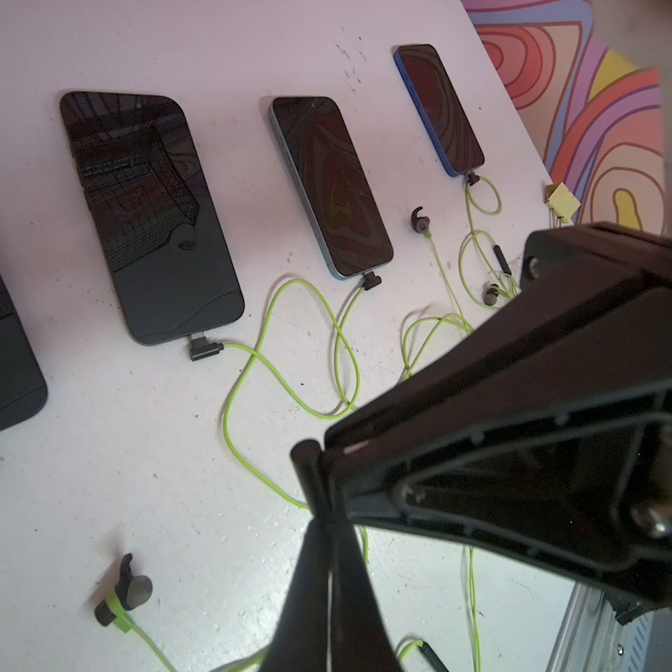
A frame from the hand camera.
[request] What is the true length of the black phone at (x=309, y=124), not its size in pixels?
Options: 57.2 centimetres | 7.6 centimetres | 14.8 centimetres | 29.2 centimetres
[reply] 14.8 centimetres
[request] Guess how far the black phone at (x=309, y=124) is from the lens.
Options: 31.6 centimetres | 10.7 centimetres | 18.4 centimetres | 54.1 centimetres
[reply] 31.6 centimetres
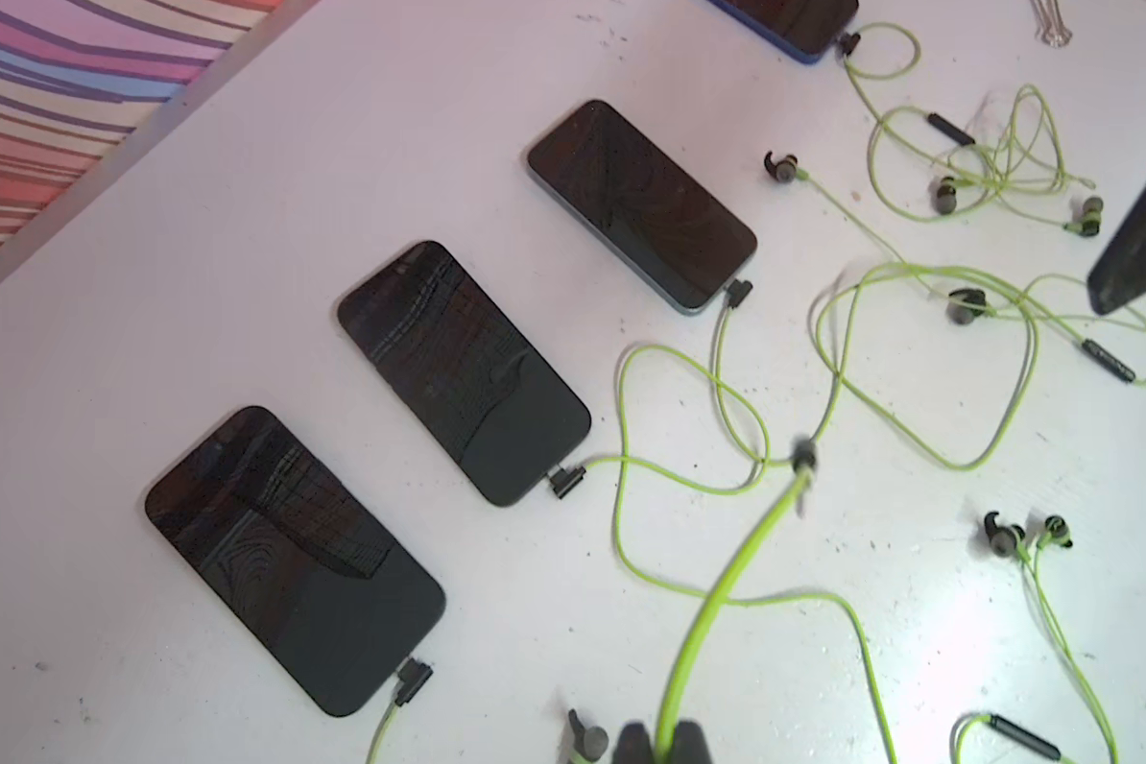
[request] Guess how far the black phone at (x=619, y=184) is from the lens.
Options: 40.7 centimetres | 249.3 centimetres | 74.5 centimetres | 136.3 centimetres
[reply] 40.7 centimetres
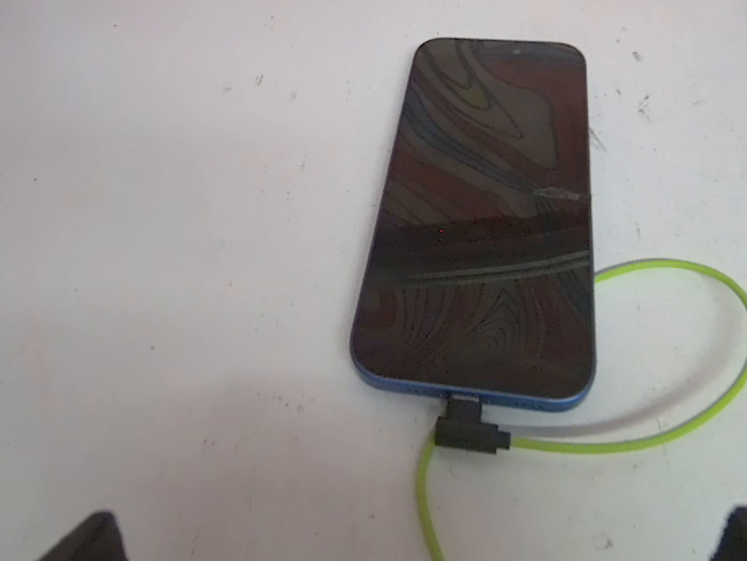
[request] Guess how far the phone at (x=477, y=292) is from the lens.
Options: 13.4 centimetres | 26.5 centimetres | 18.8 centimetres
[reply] 18.8 centimetres
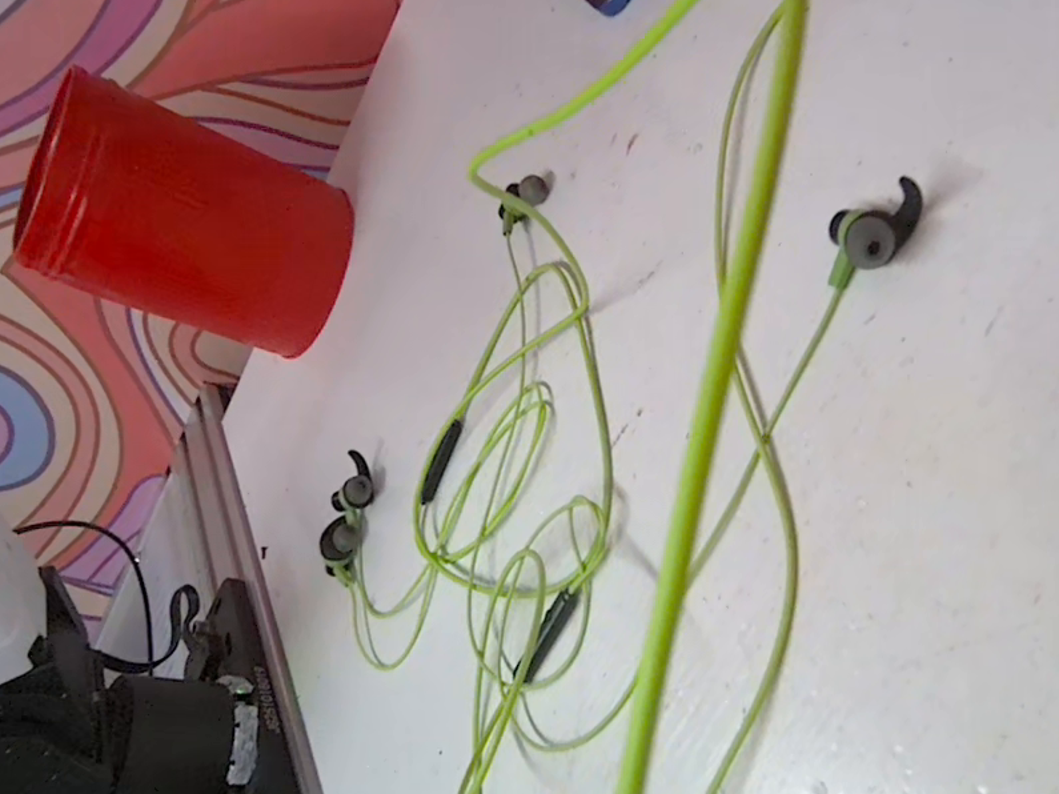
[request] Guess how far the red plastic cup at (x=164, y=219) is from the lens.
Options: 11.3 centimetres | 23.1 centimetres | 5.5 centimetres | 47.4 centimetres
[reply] 47.4 centimetres
